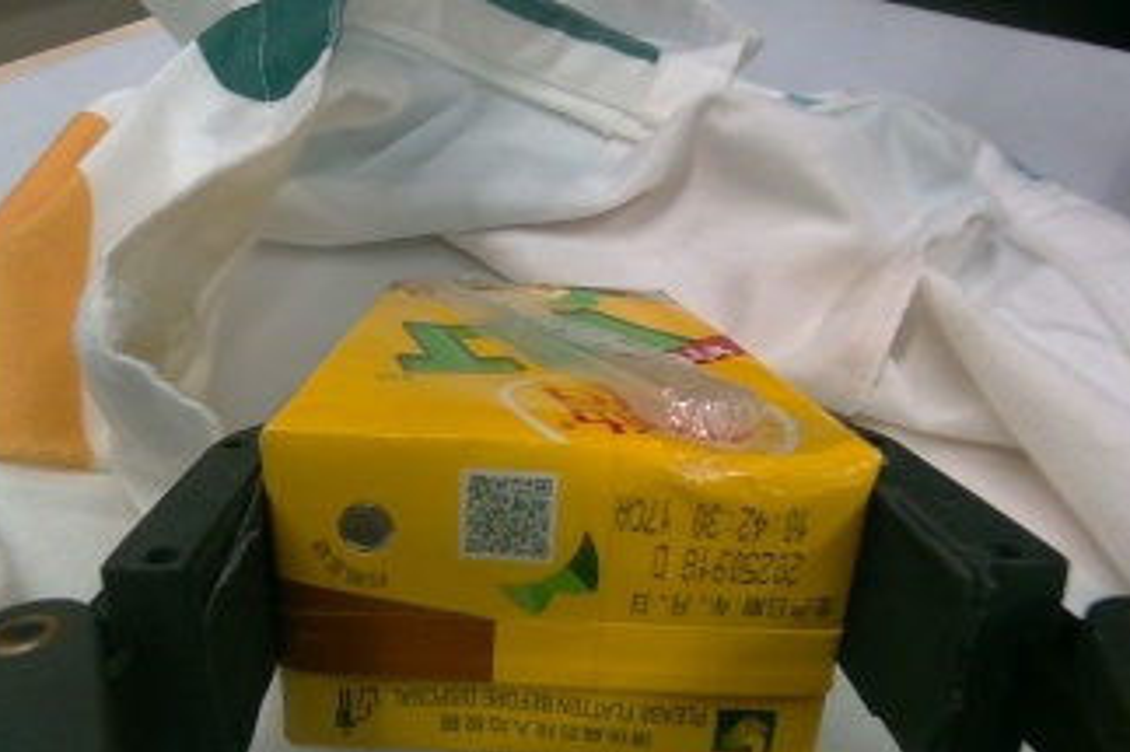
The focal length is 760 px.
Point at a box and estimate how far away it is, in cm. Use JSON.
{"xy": [568, 561], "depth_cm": 7.5}
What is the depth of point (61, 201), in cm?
14.6
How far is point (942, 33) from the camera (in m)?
0.366
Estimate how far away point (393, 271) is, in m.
0.239
